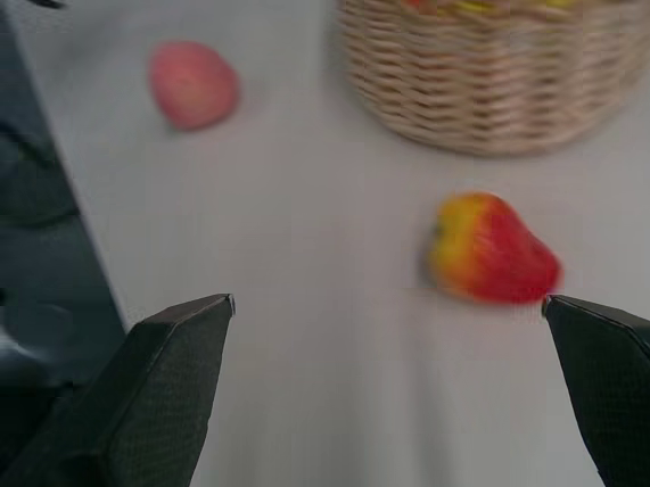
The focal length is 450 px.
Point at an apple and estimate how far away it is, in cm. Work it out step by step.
Position in the image: (491, 249)
Endpoints: (433, 236), (561, 265)
Size in pixels = sqrt((561 - 433)^2 + (265 - 236)^2) = 131 px
Physical size: about 6.1 cm
Depth = focal length * physical size / size in pixels = 450 * 6.1 / 131 = 21.0 cm
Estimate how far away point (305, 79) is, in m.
0.338
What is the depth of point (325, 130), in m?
0.307
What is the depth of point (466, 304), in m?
0.226
